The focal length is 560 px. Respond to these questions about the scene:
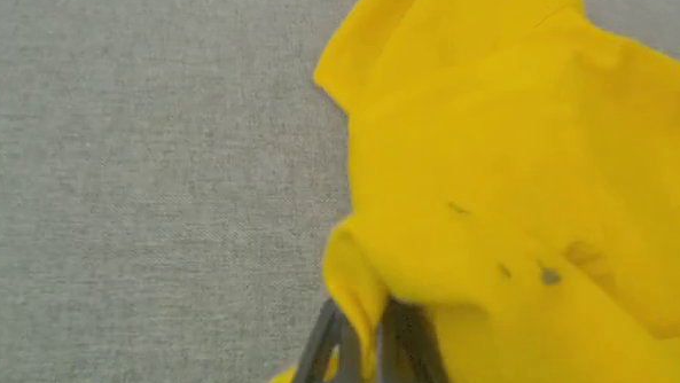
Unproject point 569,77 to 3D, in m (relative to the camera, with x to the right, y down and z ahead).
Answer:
(0.076, -0.038, 0.184)

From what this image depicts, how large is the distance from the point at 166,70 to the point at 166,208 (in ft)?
0.205

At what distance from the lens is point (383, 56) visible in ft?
0.635

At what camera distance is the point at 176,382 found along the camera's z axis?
0.135 metres

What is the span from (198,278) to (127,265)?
0.062 ft

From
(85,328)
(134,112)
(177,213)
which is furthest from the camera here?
(134,112)

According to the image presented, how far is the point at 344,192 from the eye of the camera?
0.176 meters

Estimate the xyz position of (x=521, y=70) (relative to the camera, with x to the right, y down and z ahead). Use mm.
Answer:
(61, -41, 190)

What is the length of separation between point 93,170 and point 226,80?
0.056 metres

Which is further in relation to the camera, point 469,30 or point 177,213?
point 469,30

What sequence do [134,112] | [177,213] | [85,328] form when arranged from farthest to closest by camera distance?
[134,112], [177,213], [85,328]

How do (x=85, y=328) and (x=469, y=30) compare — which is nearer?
(x=85, y=328)

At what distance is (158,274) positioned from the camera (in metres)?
0.153

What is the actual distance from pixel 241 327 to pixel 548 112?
11.0cm

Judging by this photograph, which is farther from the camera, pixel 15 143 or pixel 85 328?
pixel 15 143

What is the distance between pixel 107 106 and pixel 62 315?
7.6 cm

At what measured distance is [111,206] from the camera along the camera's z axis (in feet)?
0.543

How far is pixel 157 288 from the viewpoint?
0.150m

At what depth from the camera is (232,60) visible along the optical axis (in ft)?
0.704

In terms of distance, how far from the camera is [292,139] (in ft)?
0.621

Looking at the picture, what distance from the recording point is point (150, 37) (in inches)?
8.67

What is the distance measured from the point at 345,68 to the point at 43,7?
0.120 m

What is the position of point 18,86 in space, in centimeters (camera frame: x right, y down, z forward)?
(-10.4, -3.4, 19.5)
